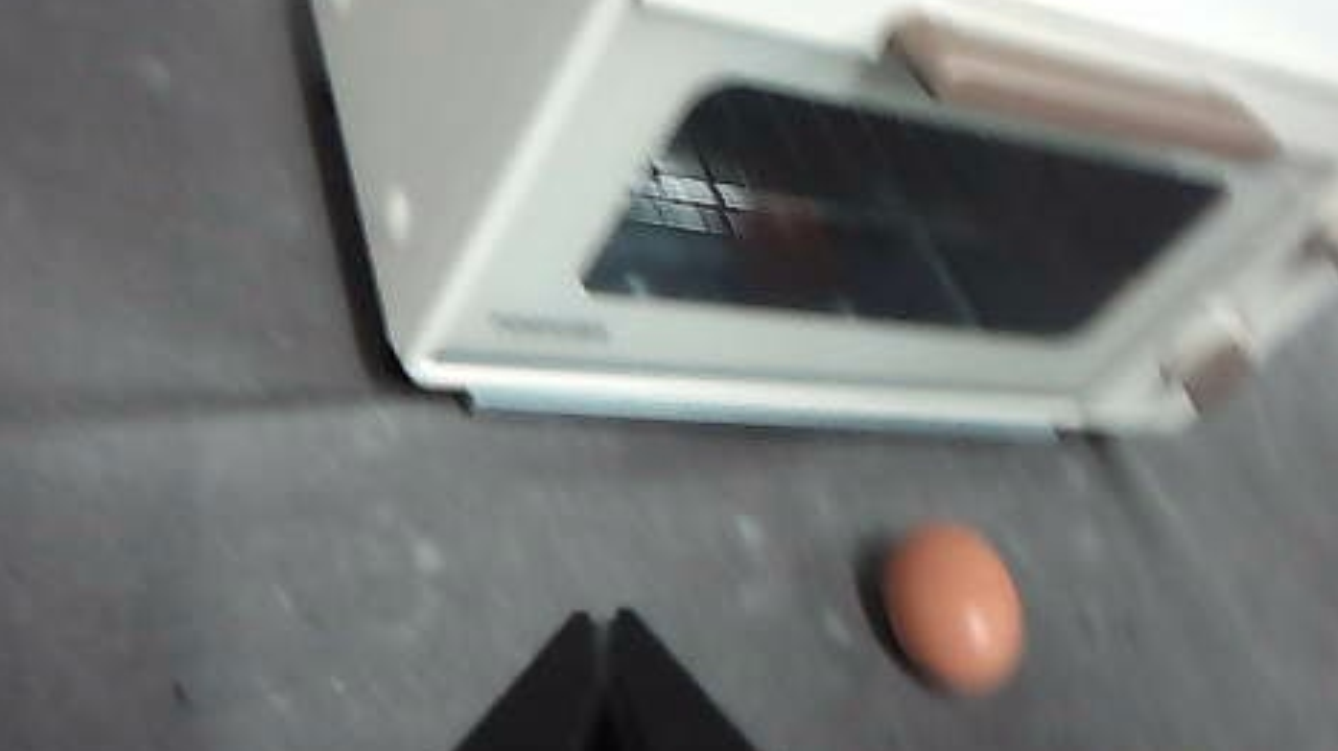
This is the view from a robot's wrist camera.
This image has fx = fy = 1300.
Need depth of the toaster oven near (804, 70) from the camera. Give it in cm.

Roughly 35.3 cm

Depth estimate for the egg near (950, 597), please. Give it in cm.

Roughly 44.8 cm

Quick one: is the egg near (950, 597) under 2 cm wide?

No

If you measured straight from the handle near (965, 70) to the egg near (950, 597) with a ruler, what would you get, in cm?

Roughly 19.8 cm

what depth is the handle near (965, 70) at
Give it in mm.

Roughly 331 mm

